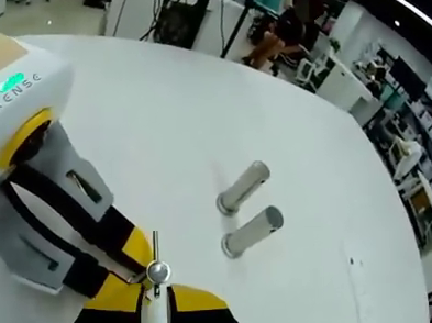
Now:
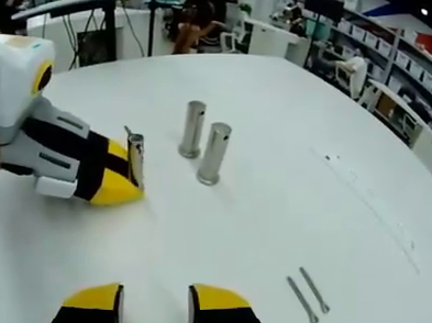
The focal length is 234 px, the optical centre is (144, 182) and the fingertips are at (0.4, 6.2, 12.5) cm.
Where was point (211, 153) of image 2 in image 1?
[249, 233]
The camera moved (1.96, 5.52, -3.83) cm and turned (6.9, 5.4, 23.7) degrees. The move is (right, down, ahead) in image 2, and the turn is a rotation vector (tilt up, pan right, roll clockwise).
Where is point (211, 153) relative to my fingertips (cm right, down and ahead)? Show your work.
Match in image 1: (249, 233)
Lens distortion: noticeable, but triangulation still works here
With the camera's turn undone = (249, 233) rotated by (-6.9, -5.4, -23.7) degrees = (243, 218)
Disparity in y = 218 - 153 = 65 px
Pixels from centre = 218 - 182 = 36 px
Depth = (focal length * move down - pixels from centre * move ahead) / disparity = (234 * 5.52 - 36 * (-3.83)) / 65 = (1291.68 - (-137.88)) / 65 = 1429.56 / 65 = 22.0 cm
Right of the camera: about 6.5 cm
Down from the camera: about -2.8 cm
Offset = (right, down, depth) - fingertips = (6.5, -2.8, 22.0) - (0.4, 6.2, 12.5) = (6.1, -9.0, 9.5) cm
Between the fingers? no
